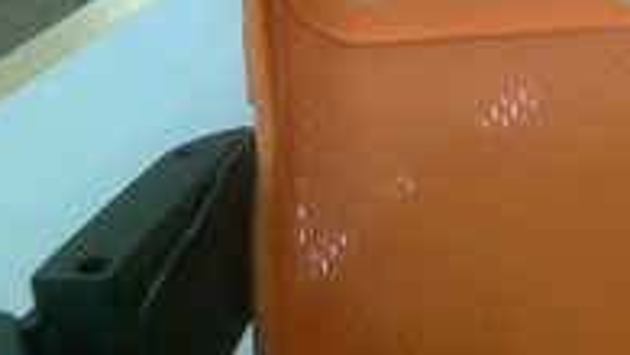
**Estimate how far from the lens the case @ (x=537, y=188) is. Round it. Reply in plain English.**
The camera is 3 inches from the case @ (x=537, y=188).

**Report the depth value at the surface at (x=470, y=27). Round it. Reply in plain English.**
Roughly 3 inches from the viewpoint.

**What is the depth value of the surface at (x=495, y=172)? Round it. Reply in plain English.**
It's 3 inches away.

